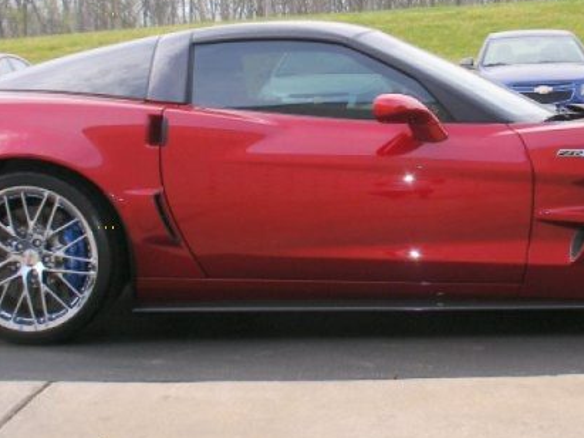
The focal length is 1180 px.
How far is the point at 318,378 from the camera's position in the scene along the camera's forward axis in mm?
4324

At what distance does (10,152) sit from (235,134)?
0.93m

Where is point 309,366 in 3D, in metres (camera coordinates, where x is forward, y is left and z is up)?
(4.50, -0.07, -0.55)

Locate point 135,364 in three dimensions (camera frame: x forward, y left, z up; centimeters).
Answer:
(464, 60, -56)

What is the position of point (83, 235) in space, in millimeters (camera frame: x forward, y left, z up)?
(4910, 850, -64)

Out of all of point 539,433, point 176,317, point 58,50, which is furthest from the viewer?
point 58,50

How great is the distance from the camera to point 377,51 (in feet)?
16.1

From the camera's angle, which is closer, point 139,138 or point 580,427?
point 580,427

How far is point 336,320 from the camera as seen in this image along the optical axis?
5239mm

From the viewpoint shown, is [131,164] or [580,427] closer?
[580,427]

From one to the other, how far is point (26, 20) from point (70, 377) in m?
58.5

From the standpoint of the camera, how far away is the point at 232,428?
11.9 ft

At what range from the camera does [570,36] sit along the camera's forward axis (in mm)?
17054

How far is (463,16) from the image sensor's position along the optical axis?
137 feet

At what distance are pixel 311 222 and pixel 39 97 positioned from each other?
4.37 ft

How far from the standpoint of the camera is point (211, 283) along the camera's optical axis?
4849mm

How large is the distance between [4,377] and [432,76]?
80.8 inches

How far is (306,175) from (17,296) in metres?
1.33

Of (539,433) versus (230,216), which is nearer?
(539,433)

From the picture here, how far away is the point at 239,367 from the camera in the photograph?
4522 mm

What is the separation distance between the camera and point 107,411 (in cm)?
385

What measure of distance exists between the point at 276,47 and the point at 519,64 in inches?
463

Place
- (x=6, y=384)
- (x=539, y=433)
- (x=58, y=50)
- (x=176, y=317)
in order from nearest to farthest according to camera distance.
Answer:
(x=539, y=433)
(x=6, y=384)
(x=176, y=317)
(x=58, y=50)
